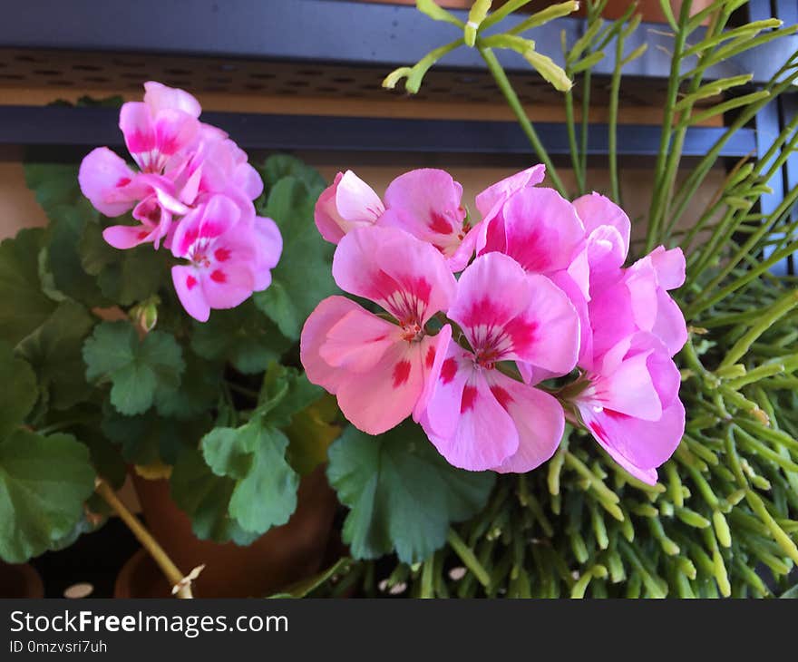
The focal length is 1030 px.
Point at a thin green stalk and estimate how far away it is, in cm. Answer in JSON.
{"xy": [615, 117], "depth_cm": 45.5}
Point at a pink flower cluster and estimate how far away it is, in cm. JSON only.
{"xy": [497, 320], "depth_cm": 28.1}
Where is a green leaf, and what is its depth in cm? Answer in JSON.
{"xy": [400, 493], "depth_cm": 42.7}
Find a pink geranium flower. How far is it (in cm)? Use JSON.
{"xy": [478, 382], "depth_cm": 28.8}
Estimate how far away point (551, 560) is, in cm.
43.5
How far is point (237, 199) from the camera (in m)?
0.403
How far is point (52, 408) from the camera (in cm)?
44.5
